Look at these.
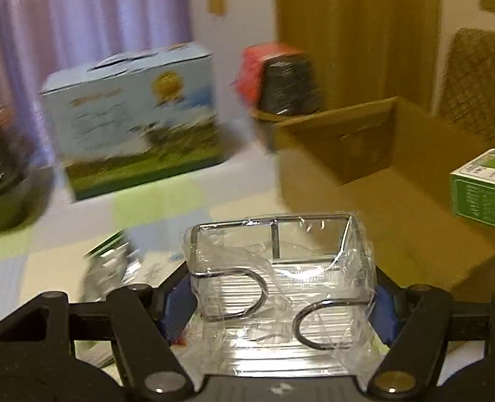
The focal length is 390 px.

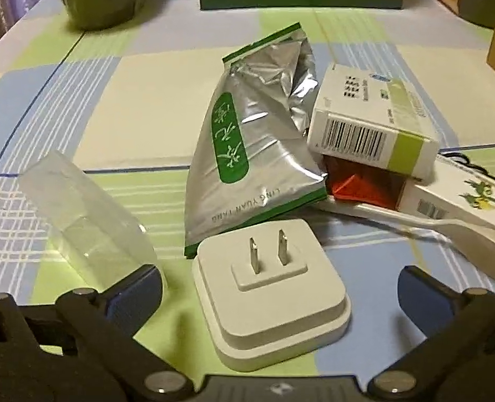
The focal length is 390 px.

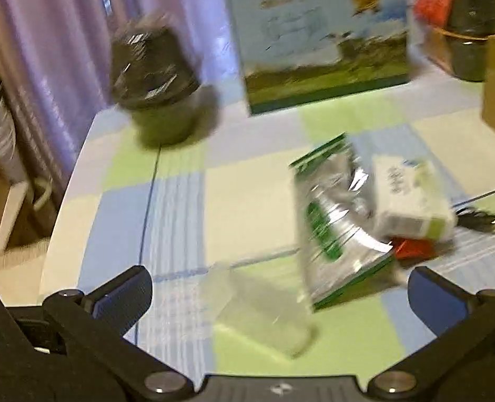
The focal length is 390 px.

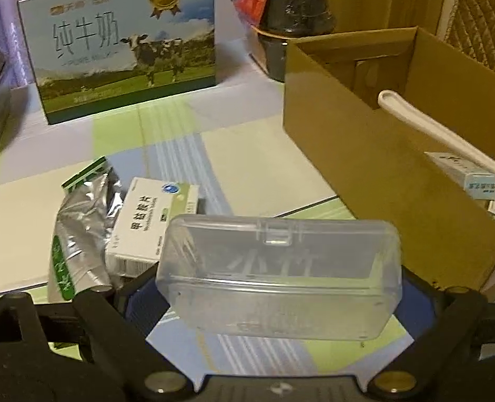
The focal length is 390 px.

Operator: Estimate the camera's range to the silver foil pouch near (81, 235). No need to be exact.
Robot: Approx. 337 mm.
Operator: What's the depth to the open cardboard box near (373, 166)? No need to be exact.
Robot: Approx. 345 mm.
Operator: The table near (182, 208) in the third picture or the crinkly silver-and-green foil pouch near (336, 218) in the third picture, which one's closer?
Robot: The crinkly silver-and-green foil pouch.
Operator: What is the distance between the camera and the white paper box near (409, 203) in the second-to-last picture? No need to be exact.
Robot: Approx. 332 mm.
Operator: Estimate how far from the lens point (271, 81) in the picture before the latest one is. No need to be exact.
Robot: Approx. 573 mm.
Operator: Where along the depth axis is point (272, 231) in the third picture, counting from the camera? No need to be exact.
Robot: Approx. 415 mm.
